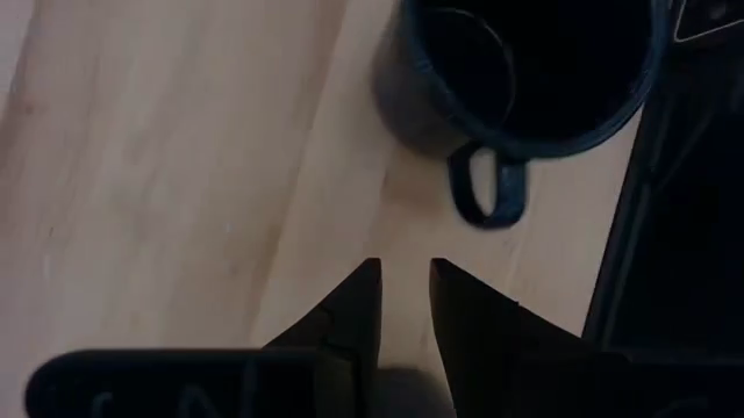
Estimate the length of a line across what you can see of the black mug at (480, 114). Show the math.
Real size ≈ 12.1 cm
Endpoints: (381, 114), (632, 114)
Apparent size = 632 - 381 = 251 px
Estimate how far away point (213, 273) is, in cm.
19.9
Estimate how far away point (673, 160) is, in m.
0.248
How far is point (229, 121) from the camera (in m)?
0.198
